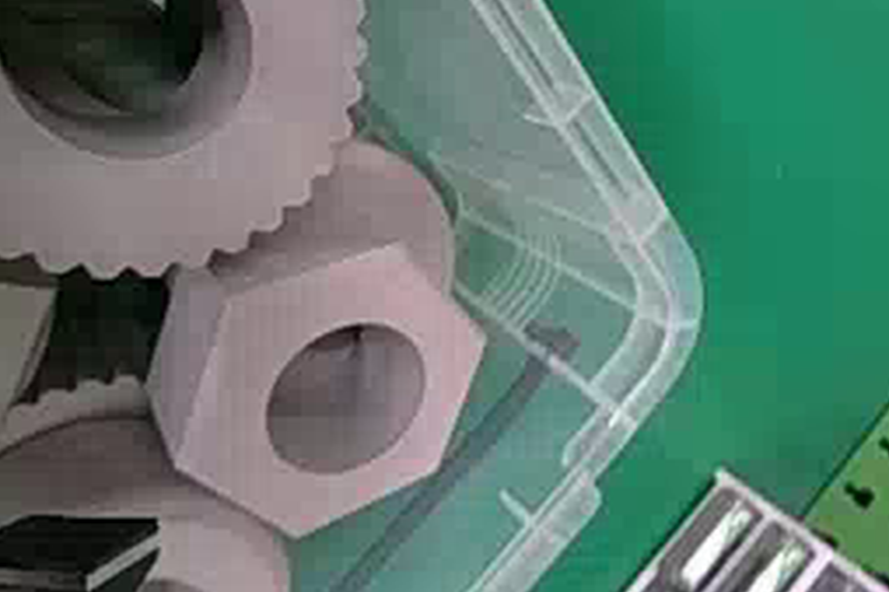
With a dark bar growing down from the image's top, would the gray hex nut @ x=306, y=450 stay uncovered longer than the toothed gear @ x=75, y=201?
[A] yes
[B] no
[A] yes
Should a rope on the gray hex nut @ x=306, y=450 be pulled rightwards to centre it in the frame?
[A] no
[B] yes
[B] yes
If pixel size alone were used to judge real size, would that method underestimate or overestimate the toothed gear relative to the gray hex nut @ x=306, y=450?
[A] overestimate
[B] underestimate
[A] overestimate
If the camera were focused on the toothed gear, would switching to the gray hex nut @ x=306, y=450 mean focusing farther away?
[A] no
[B] yes
[B] yes
If the toothed gear were packed so it is in the same image column as the gray hex nut @ x=306, y=450, would that mean pushing it left?
[A] yes
[B] no
[B] no
If the image is revealed gradually from the bottom up, which of the gray hex nut @ x=306, y=450 or the toothed gear appears last?
[A] the toothed gear
[B] the gray hex nut
[A] the toothed gear
